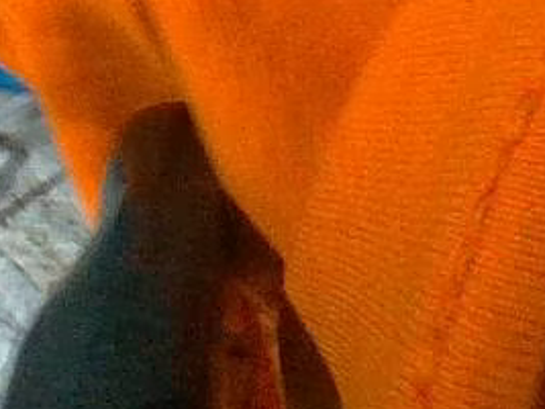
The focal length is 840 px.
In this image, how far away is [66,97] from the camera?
0.097m

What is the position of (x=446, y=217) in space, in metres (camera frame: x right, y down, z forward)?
(0.011, 0.001, 0.055)

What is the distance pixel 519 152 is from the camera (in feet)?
0.177

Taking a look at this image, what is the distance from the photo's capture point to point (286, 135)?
7.1 cm

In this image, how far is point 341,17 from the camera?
0.217 ft

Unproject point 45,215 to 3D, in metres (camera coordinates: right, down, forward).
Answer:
(-0.275, 0.013, 0.995)

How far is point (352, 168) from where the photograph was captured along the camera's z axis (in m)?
0.062

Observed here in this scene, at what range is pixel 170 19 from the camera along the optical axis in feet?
0.233

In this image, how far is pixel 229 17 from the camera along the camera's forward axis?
0.225 ft

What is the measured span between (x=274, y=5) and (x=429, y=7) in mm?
14

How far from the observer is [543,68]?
2.13 inches

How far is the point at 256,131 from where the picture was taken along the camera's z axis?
0.072 m

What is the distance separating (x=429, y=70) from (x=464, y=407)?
0.023 metres

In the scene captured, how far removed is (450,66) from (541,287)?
0.016 meters

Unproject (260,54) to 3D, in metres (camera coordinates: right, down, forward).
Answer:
(-0.001, -0.013, 0.070)
